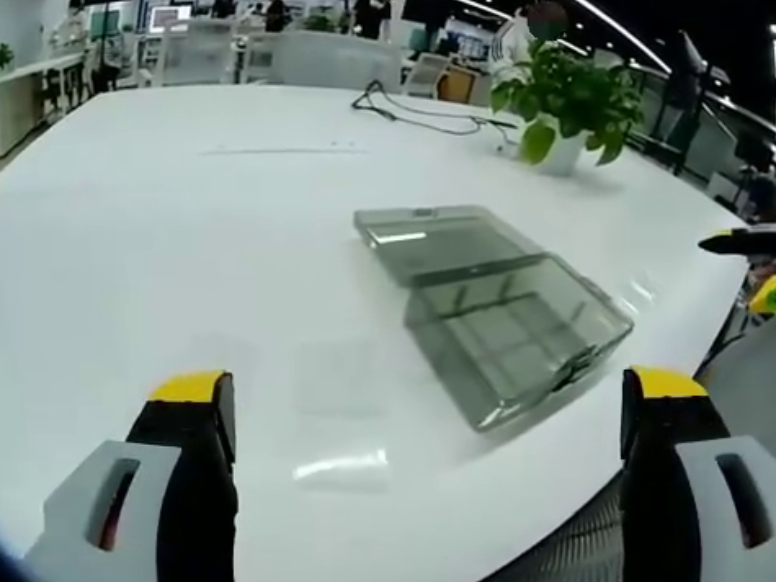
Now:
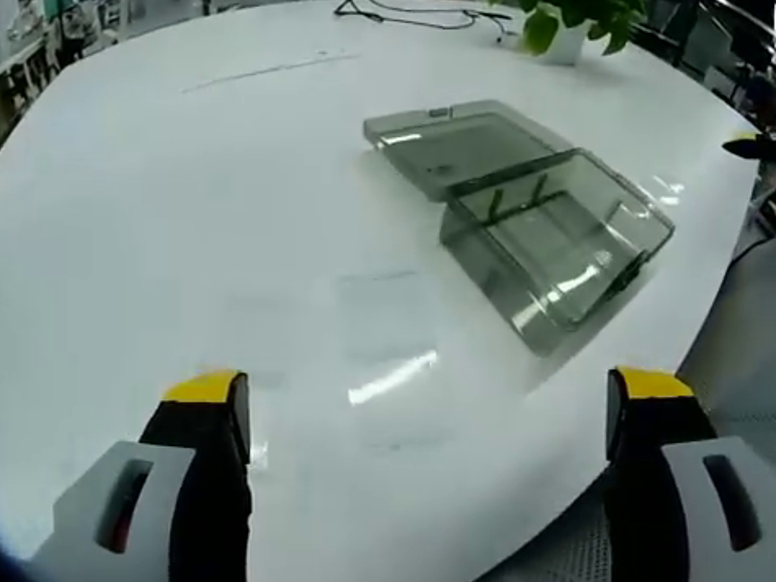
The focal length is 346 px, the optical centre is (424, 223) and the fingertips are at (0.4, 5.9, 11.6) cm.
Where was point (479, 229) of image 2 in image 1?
[439, 320]
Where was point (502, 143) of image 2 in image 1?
[477, 244]
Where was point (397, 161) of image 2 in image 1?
[376, 250]
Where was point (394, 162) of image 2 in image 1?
[373, 251]
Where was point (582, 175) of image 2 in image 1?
[550, 278]
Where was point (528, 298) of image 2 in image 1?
[477, 382]
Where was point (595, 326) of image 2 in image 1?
[543, 412]
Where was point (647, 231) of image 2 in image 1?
[606, 328]
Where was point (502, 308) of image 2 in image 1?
[450, 388]
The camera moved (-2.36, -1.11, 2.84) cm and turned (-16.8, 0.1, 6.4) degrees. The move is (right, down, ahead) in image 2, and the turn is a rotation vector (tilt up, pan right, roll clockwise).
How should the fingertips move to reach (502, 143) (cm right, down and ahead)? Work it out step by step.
In image 1: (477, 244)
Lens distortion: too large to triangulate
Estimated depth ≈ 31.4 cm
Right of the camera ≈ 7.3 cm
Down from the camera ≈ -7.6 cm
Offset = (right, down, depth) - fingertips = (7.3, -7.6, 31.4) - (0.4, 5.9, 11.6) = (6.9, -13.5, 19.8) cm
If I closed now, would that point be between the fingertips? no
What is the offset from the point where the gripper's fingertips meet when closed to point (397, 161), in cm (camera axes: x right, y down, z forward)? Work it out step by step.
In image 1: (376, 250)
Lens distortion: small
Corrected for the turn = (376, 250) rotated by (16.8, -0.1, -6.4) degrees = (372, 153)
Shift in x = 372 - 397 = -25 px
Pixels from centre = 372 - 424 = -52 px
Depth = (focal length · move right - pixels from centre · move ahead) / shift = (346 · (-2.36) - (-52) · 2.84) / (-25) = (-816.56 - (-147.68)) / (-25) = -668.88 / (-25) = 26.8 cm
Right of the camera = (x - centre x) · depth / focal length = (397 - 424) · 26.8 / 346 = -2.1 cm
Down from the camera = (y - centre y) · depth / focal length = (161 - 223) · 26.8 / 346 = -4.8 cm
Offset = (right, down, depth) - fingertips = (-2.1, -4.8, 26.8) - (0.4, 5.9, 11.6) = (-2.5, -10.7, 15.2) cm
If I closed now, would that point be between the fingertips? no
